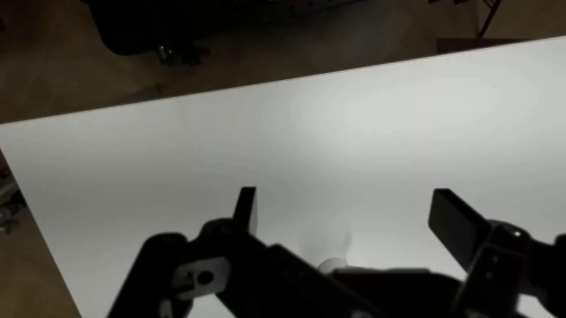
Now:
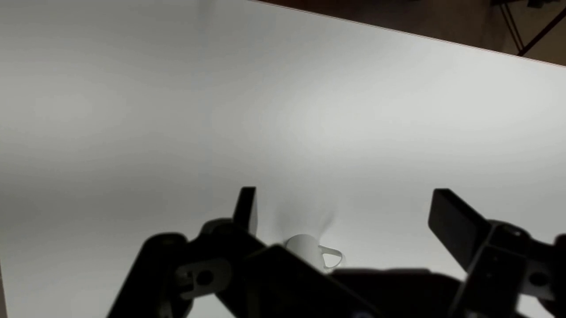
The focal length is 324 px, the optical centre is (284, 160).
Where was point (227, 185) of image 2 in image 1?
hidden
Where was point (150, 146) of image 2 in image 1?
[179, 227]
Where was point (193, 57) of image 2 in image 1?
[188, 148]
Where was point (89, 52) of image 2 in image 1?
[109, 172]
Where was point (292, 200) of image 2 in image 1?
[310, 233]
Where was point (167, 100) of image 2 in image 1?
[180, 187]
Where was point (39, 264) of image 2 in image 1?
out of view
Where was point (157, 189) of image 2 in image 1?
hidden
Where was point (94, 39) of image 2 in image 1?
[110, 161]
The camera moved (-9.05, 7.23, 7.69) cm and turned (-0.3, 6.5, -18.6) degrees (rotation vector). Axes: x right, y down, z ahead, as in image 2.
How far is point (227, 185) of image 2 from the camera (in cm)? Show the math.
Match in image 1: hidden, so can't triangulate
Depth by eye ≈ 61.0 cm
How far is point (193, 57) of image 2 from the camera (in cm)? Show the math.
Match in image 1: (188, 148)
Lens distortion: small
Without the rotation = (188, 148) rotated by (0.3, -6.5, 18.6) degrees = (157, 109)
Disparity in y = 109 - 57 = 52 px
Pixels from centre = 109 - 160 = -51 px
Depth = (focal length × move down - pixels from centre × move ahead) / disparity = (324 × 7.23 - (-51) × 7.69) / 52 = (2342.52 - (-392.19)) / 52 = 2734.71 / 52 = 52.6 cm
